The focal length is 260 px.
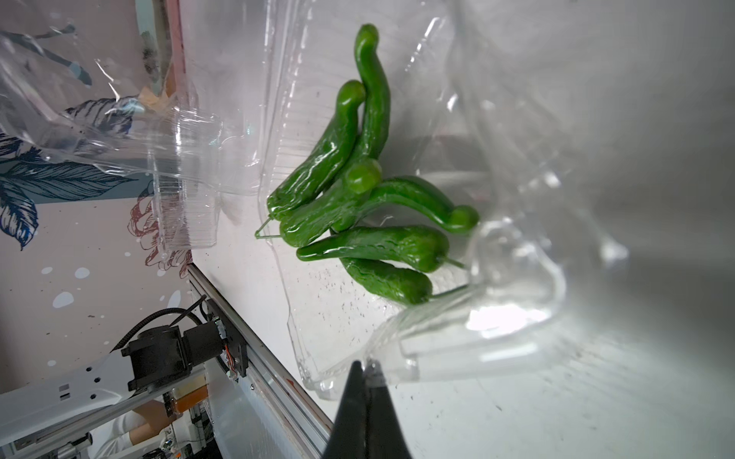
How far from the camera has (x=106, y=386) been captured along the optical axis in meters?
0.345

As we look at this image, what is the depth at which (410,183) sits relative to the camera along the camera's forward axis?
105 mm

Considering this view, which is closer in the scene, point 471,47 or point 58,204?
point 471,47

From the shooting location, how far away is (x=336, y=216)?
0.126m

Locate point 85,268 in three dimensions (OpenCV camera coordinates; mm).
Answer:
(-635, 88, 586)

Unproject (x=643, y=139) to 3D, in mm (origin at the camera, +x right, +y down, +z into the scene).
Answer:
(91, -27, 84)

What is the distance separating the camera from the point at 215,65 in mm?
329

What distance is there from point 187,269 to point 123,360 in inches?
15.16

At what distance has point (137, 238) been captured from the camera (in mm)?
638

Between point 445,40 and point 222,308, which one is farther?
point 222,308

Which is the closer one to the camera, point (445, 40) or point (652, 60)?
point (652, 60)

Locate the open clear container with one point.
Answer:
(330,338)

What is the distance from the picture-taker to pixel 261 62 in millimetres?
248

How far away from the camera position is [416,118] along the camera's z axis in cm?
13.9

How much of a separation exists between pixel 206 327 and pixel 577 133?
1.868ft

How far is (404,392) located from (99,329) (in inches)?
31.64

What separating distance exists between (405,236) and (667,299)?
90mm

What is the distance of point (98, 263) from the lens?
1.961 feet
